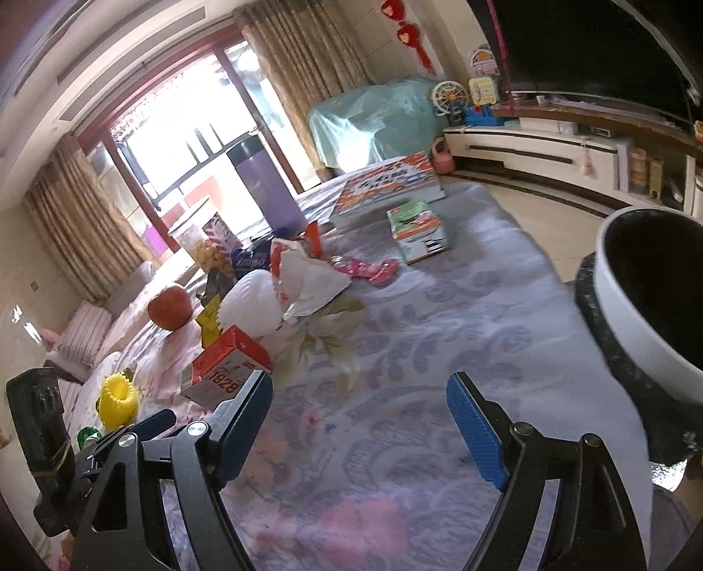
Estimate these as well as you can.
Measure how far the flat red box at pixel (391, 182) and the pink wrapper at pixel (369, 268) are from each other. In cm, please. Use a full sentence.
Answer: As the crow flies, the flat red box at pixel (391, 182) to the pink wrapper at pixel (369, 268) is 18.1 cm.
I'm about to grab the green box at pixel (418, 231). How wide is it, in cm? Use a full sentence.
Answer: In reality, the green box at pixel (418, 231) is 4.8 cm wide.
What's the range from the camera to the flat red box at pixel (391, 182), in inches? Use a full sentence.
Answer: Seen from the camera, the flat red box at pixel (391, 182) lies at a depth of 14.9 in.
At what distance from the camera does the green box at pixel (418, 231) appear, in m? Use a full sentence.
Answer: The depth of the green box at pixel (418, 231) is 0.242 m.
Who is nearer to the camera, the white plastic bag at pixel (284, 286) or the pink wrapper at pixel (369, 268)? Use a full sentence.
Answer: Of the two, the white plastic bag at pixel (284, 286) and the pink wrapper at pixel (369, 268), the one nearest the camera is the white plastic bag.
